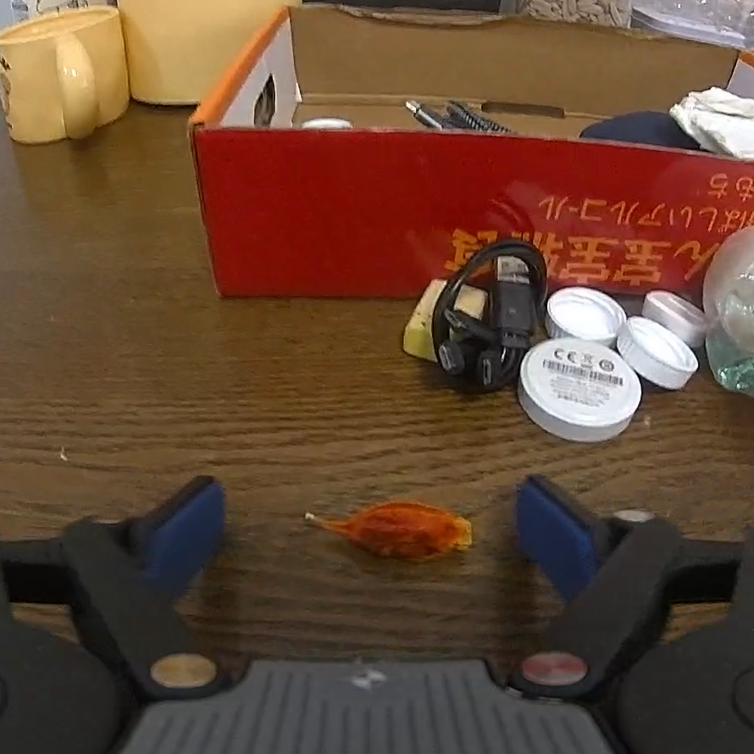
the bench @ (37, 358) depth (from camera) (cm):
21.5
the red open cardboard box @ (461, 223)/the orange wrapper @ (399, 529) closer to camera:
orange wrapper
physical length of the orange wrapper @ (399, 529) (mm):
37
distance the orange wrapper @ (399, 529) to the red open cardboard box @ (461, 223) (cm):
11.0
